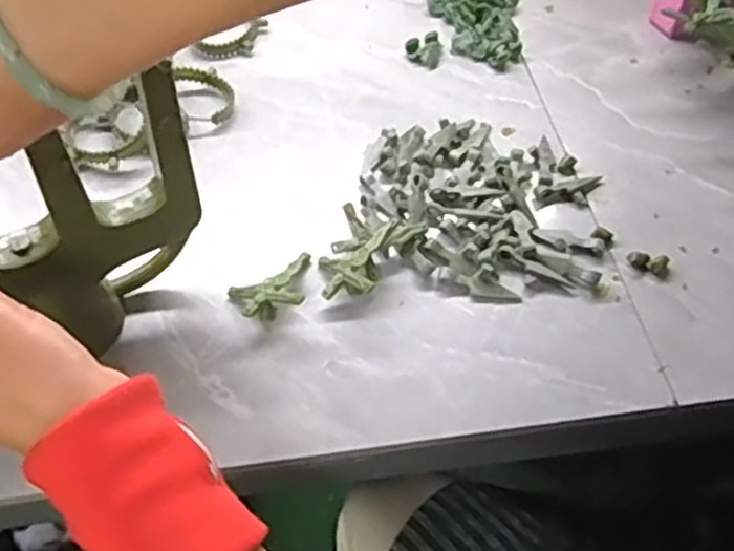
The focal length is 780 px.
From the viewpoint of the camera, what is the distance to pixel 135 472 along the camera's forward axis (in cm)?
31.7

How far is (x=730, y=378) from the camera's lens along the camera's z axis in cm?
49.2

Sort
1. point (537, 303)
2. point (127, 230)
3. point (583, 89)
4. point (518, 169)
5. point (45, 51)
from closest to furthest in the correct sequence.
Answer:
point (45, 51), point (127, 230), point (537, 303), point (518, 169), point (583, 89)

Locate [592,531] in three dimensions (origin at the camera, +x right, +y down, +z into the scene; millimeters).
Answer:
(182, 206, 634)

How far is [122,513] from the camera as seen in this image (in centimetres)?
30.8

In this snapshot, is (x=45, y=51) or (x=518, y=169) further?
(x=518, y=169)

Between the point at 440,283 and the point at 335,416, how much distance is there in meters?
0.12

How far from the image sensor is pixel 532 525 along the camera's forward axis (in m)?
0.62

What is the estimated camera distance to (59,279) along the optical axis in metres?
0.45

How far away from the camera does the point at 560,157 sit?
0.60m

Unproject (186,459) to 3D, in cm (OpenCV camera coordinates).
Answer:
(-7.7, 7.8, 33.4)

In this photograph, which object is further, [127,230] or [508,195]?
[508,195]

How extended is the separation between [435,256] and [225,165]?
17.9 centimetres

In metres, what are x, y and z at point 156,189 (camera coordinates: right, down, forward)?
(-0.122, -0.050, 0.447)

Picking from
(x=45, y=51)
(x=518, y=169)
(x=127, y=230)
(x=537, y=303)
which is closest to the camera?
(x=45, y=51)

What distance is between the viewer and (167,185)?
1.456ft

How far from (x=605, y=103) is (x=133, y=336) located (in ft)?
1.39

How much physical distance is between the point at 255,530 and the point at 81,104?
7.87 inches

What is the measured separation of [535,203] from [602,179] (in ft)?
0.20

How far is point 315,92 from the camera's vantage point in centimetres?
63.8

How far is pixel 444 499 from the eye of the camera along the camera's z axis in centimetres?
64.3

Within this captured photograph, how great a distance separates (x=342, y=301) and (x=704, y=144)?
328 millimetres

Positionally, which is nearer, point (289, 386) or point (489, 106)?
point (289, 386)
